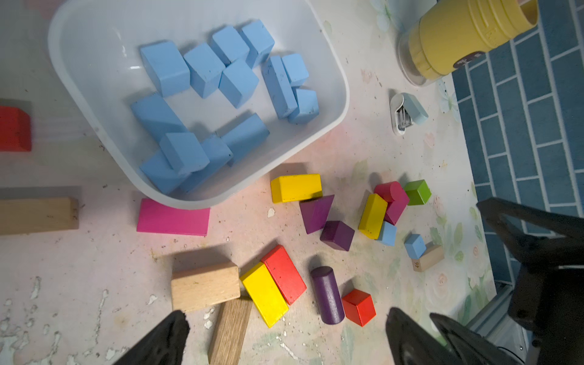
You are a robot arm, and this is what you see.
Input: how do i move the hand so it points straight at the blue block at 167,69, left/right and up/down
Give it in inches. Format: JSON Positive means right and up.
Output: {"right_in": -4.3, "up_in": 4.0}
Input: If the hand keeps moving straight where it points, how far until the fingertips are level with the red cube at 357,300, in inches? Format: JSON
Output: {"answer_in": 4.8}
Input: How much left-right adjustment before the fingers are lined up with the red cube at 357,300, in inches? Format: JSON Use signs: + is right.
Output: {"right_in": 3.8}
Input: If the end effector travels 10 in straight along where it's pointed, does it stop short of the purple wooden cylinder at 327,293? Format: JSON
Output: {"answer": false}
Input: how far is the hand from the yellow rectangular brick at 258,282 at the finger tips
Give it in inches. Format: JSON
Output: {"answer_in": 5.4}
